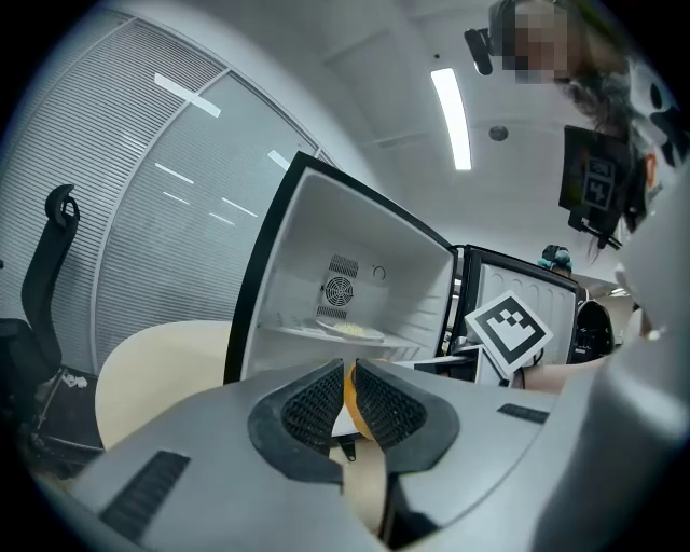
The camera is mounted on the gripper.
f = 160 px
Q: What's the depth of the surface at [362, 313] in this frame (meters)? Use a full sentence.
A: From the viewpoint of this photo, the surface at [362, 313] is 0.48 m away.
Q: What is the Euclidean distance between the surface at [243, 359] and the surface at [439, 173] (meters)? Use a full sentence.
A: In the real scene, the surface at [243, 359] and the surface at [439, 173] are separated by 3.31 m, point to point.
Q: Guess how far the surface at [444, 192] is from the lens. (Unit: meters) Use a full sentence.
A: The surface at [444, 192] is at a depth of 2.63 m.
